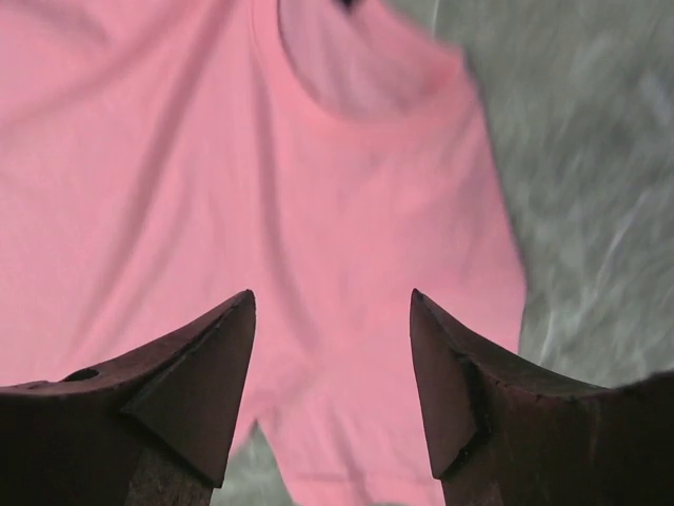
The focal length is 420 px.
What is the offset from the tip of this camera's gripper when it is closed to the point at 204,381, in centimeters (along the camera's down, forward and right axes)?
(1.2, -5.2, -2.8)

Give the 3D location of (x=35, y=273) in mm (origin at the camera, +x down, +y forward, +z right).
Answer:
(18, 322, -244)

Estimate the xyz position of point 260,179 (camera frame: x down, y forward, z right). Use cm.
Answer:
(-4.8, 28.0, -5.7)

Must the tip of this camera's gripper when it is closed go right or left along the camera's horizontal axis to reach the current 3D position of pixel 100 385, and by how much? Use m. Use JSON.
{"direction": "left", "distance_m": 0.035}

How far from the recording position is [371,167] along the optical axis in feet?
0.88

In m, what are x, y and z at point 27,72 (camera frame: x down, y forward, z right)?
(-0.127, 0.291, -0.226)

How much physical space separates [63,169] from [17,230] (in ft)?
0.22

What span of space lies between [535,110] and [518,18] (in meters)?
0.05

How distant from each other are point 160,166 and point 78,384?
25.1 centimetres

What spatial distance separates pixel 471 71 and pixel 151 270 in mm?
259

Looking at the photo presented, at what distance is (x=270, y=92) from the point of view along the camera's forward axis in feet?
0.88

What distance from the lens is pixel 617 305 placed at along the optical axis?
0.855 ft

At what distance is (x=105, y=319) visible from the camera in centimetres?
32.0

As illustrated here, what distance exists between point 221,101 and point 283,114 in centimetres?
4.4

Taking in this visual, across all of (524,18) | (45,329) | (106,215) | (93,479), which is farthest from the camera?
(45,329)

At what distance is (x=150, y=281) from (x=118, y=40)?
169mm

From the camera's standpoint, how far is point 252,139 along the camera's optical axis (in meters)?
0.28

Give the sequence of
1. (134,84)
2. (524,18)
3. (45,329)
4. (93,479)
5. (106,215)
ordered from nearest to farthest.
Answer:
(93,479)
(524,18)
(134,84)
(106,215)
(45,329)

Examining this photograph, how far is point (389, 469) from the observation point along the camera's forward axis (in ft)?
1.01

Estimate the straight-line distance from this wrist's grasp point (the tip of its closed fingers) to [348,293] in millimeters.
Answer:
138

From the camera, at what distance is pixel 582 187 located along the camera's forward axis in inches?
9.86

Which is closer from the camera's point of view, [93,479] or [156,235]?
[93,479]

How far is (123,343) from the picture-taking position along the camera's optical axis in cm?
32.2

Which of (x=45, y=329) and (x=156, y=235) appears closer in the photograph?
(x=156, y=235)

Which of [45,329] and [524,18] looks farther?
[45,329]

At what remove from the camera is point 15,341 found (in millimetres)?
338

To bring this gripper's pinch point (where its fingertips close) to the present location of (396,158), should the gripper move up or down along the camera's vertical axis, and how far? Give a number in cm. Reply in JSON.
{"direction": "up", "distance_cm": 7.7}
